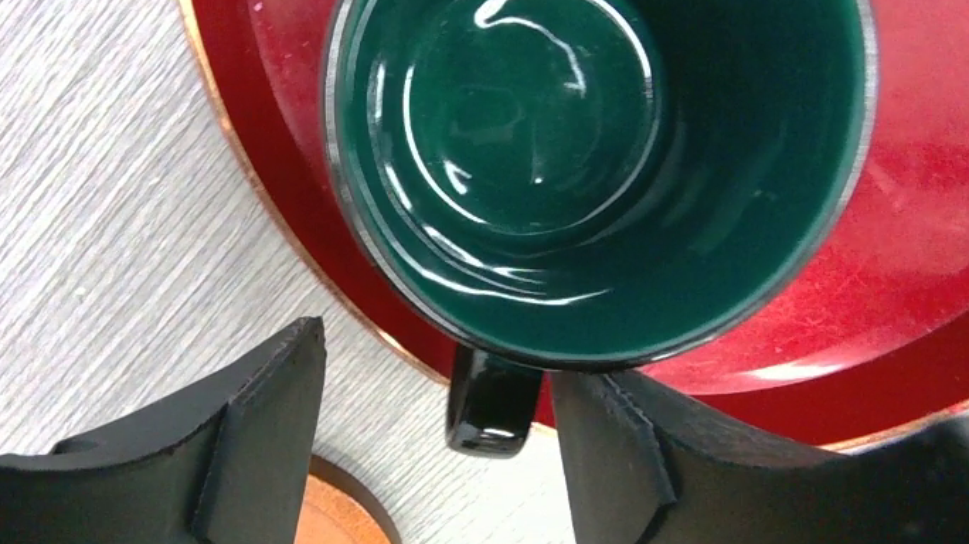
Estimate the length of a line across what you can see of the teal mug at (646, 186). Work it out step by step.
Physical span ≈ 9.0 cm
Edge pixels: (335, 186), (852, 186)
Apparent span = 852 - 335 = 517 px
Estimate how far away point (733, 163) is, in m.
0.12
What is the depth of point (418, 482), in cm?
21.3
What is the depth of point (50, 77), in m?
0.18
